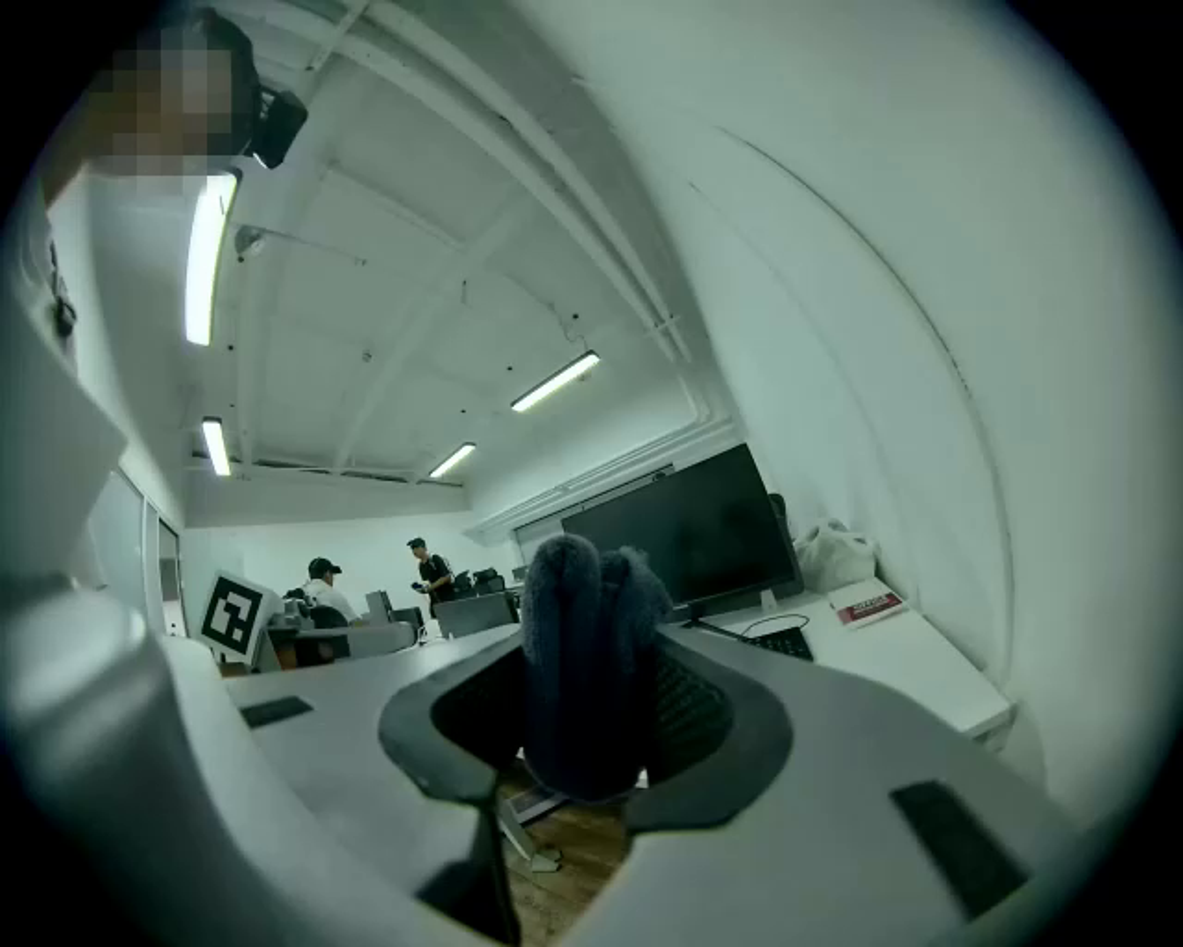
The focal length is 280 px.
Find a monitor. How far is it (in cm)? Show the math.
Pixel: (694, 529)
Edges: (654, 481), (702, 601)
Apparent size = sqrt((702 - 654)**2 + (601 - 481)**2) = 129 px
True size ~ 34.7 cm
Depth = focal length * true size / apparent size = 280 * 34.7 / 129 = 75.3 cm
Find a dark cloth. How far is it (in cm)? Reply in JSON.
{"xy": [583, 631], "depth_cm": 7.9}
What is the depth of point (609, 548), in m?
0.817
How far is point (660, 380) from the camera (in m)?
3.684
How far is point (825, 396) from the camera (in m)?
0.597
